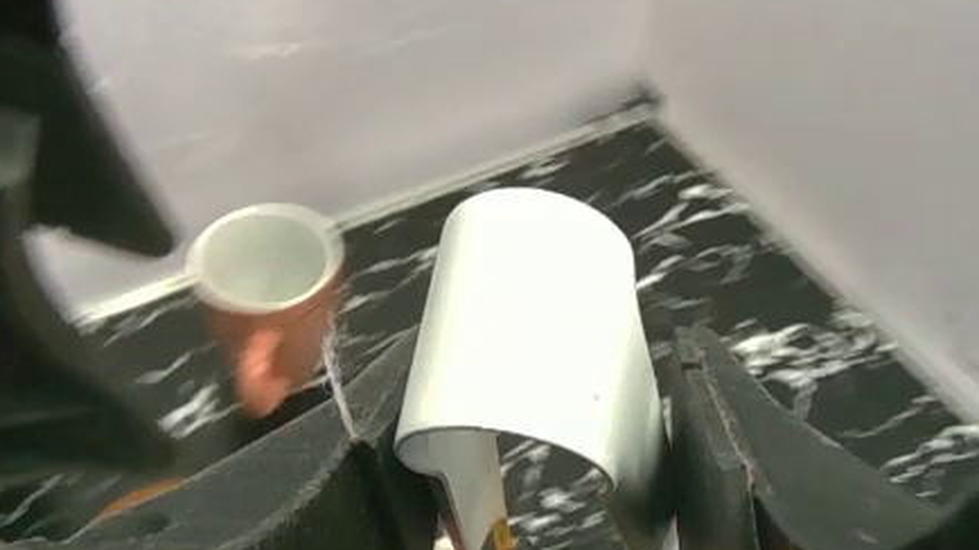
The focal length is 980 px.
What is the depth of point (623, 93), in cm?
91.0
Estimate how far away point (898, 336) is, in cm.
73.8
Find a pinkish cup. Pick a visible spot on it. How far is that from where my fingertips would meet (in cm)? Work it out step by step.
Where the fingertips would meet: at (559, 346), depth ≈ 14.9 cm
Pinkish cup: at (267, 253), depth ≈ 60.2 cm
Ahead = object depth − fingertip depth = 60.2 − 14.9 = 45.3 cm
Right of the fingertips ≈ -20.4 cm
Down from the fingertips ≈ -0.4 cm
Total distance = √(ahead² + right² + down²) = √(45.3² + (-20.4)² + (-0.4)²) = 49.7 cm
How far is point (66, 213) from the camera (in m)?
0.312
